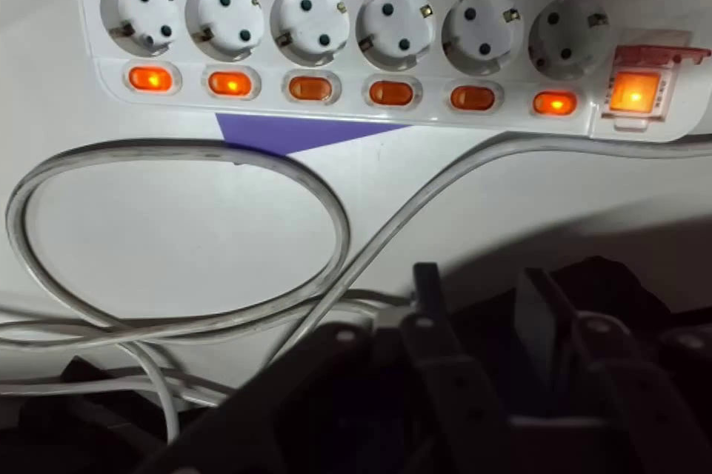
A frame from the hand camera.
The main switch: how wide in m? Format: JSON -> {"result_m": 0.023}
